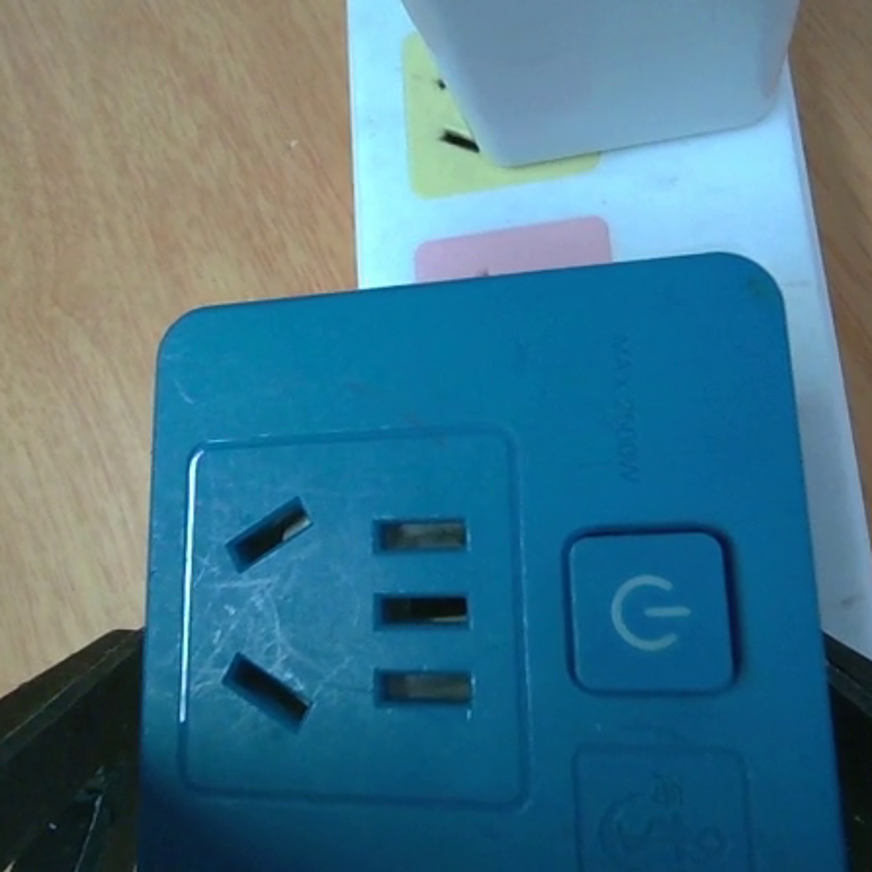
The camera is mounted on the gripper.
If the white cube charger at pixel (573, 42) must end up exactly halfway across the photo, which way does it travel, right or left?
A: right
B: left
B

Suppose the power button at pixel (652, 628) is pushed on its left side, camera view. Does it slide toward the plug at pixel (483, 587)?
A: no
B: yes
A

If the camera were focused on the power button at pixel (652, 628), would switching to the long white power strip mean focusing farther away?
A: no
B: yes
B

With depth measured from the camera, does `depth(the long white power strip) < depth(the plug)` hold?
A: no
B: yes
A

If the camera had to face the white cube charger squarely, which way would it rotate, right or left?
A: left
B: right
B

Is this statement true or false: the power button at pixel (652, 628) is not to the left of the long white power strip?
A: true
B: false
A

